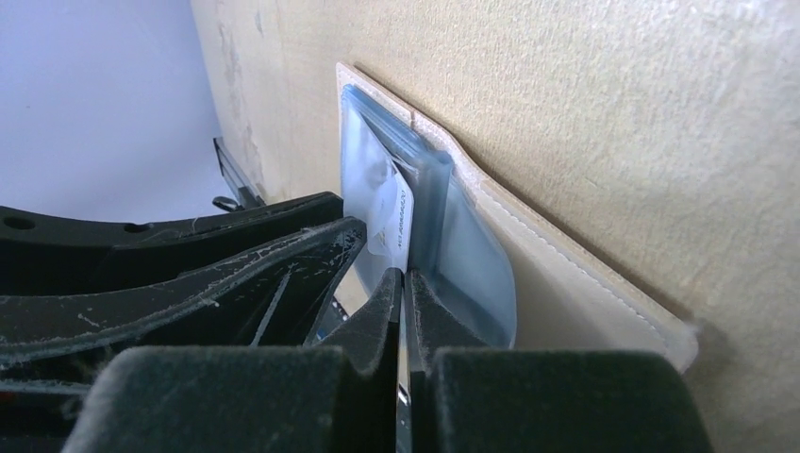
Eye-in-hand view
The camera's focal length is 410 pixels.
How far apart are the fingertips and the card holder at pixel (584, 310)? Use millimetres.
The distance from the fingertips to the card holder at pixel (584, 310) is 68 mm.

